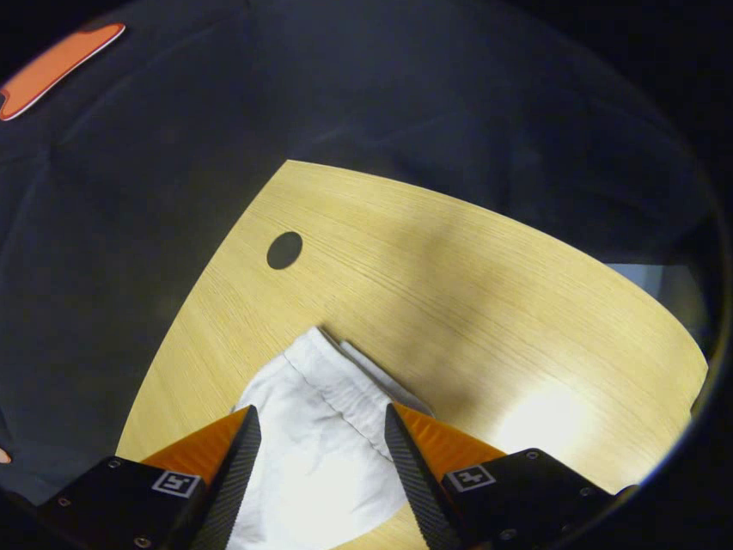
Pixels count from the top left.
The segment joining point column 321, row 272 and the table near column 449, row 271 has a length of 5.7 in.
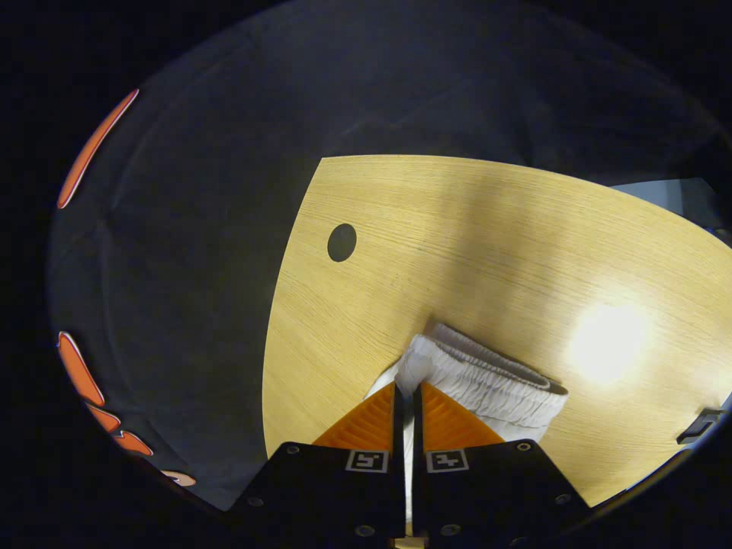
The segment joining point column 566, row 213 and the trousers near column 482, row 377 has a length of 7.3 in.
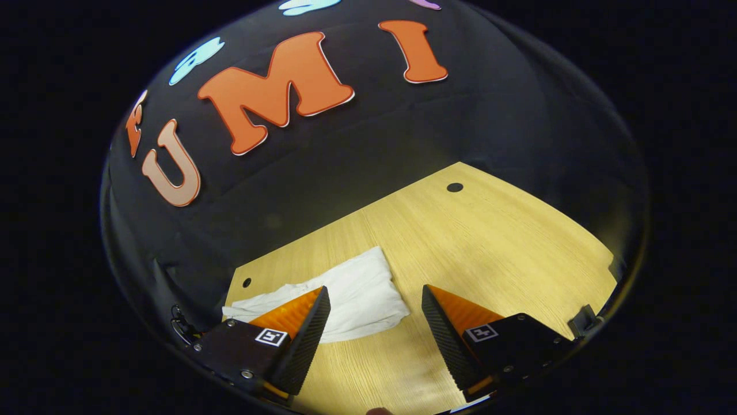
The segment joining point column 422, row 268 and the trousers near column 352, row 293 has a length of 6.3 in.
